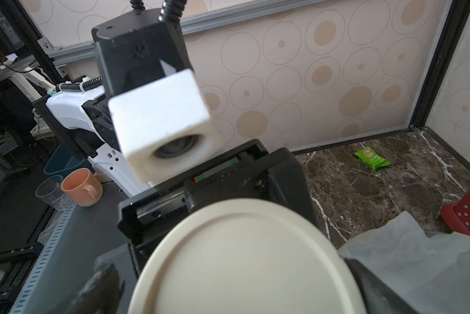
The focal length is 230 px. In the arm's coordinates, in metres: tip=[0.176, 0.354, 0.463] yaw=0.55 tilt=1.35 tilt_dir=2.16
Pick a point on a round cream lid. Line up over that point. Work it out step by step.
Round cream lid: at (245, 279)
Going straight down, the gripper lands at: (231, 273)
Error right in the picture: about 0.008 m
Error up in the picture: about -0.010 m
Picture right, in the arm's axes = (cos(yaw), sin(yaw)) = (cos(0.55), sin(0.55)) = (0.853, 0.523)
Picture up, in the arm's axes = (-sin(yaw), cos(yaw)) = (-0.523, 0.853)
Move = error right * picture right + error up * picture up = 0.008 * (0.853, 0.523) + (-0.010) * (-0.523, 0.853) = (0.012, -0.004) m
New position = tip + move = (0.176, 0.354) + (0.012, -0.004) = (0.188, 0.350) m
Length of the move = sqrt(0.012^2 + (-0.004)^2) = 0.013 m
Lined up to begin with (within 0.02 m)? 0.013 < 0.02, so yes
